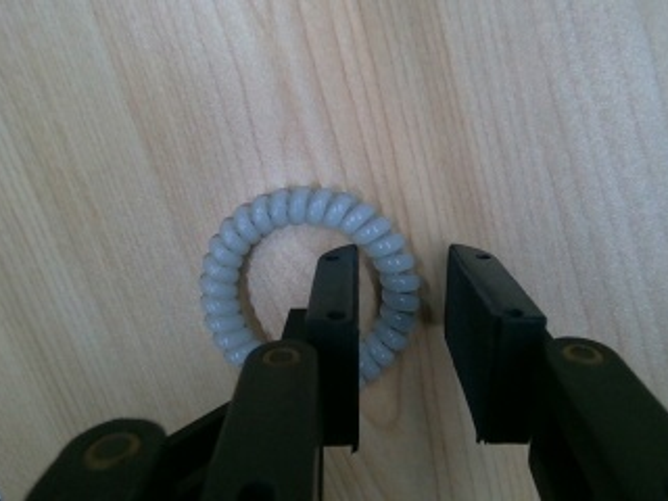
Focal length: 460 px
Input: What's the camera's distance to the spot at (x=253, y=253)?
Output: 11 centimetres
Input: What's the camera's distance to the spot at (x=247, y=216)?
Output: 11 centimetres
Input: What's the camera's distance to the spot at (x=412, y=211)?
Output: 11 centimetres
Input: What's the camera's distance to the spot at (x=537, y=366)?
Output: 7 centimetres
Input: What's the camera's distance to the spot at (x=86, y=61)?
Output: 11 centimetres
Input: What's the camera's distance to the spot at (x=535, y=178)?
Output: 10 centimetres
